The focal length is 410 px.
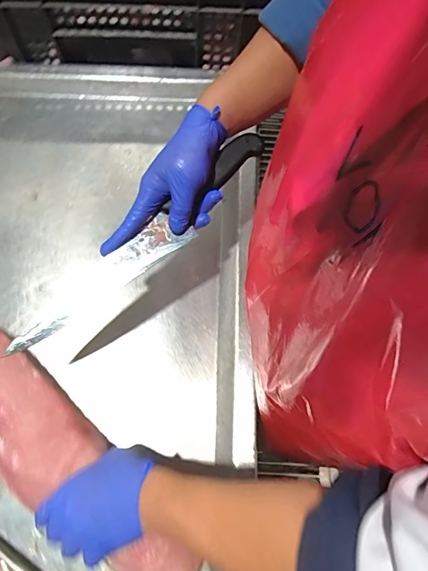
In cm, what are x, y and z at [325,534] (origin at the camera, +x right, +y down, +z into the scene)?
(8.0, 17.9, 30.2)

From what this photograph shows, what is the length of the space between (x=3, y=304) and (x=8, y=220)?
0.442 ft

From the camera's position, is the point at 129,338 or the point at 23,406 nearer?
the point at 23,406

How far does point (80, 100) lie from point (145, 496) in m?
0.61

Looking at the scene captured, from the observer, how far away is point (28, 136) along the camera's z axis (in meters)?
0.64

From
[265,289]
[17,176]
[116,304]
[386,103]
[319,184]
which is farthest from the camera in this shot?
[17,176]

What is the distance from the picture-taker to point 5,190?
0.63 meters

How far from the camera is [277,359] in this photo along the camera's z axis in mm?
371

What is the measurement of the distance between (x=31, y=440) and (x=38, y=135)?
46.9 centimetres

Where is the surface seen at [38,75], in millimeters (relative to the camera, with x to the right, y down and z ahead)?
(-298, -357, 665)

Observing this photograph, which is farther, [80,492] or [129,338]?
[129,338]

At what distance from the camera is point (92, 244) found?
0.60 metres

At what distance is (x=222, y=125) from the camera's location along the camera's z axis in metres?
0.43

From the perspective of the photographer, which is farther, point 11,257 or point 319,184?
point 11,257

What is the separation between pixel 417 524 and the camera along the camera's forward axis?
0.790ft

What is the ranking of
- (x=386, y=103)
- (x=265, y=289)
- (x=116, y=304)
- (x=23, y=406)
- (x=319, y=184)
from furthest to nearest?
(x=116, y=304), (x=23, y=406), (x=265, y=289), (x=319, y=184), (x=386, y=103)

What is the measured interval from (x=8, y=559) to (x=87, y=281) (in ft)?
1.16

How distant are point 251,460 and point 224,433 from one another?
4.8cm

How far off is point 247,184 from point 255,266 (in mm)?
203

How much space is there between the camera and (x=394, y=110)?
23.3 centimetres

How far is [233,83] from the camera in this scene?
421 mm

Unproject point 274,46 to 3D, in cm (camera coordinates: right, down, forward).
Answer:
(6.1, -24.4, 41.6)

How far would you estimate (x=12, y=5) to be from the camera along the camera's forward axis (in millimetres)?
568
